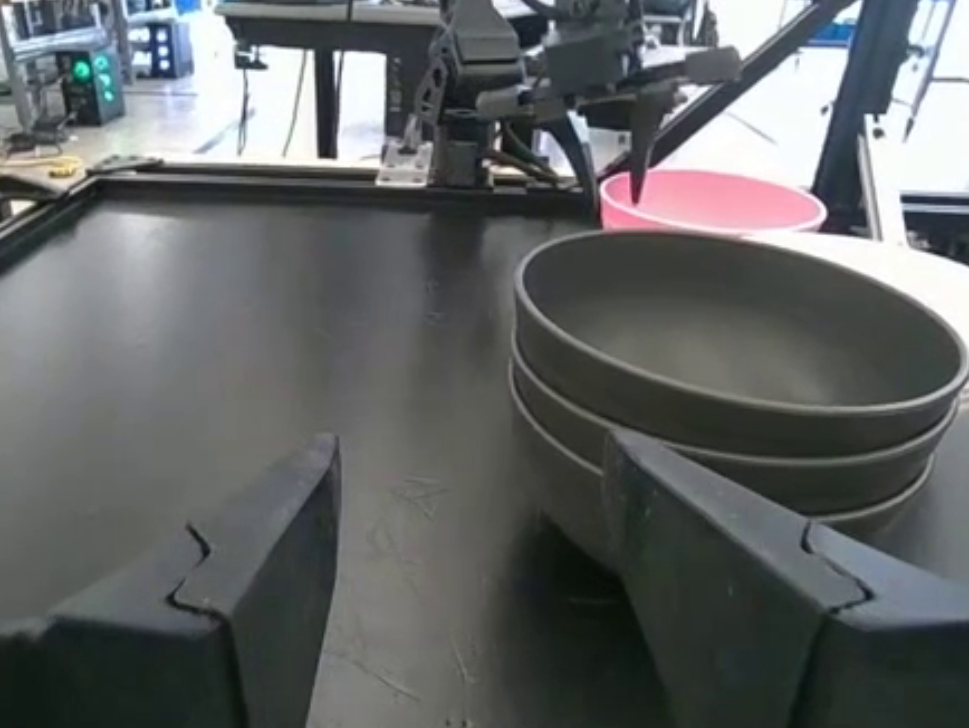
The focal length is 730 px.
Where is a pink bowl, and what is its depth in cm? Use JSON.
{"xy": [704, 202], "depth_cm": 56.9}
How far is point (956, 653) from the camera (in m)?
0.046
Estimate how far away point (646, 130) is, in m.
0.508
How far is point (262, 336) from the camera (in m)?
0.474
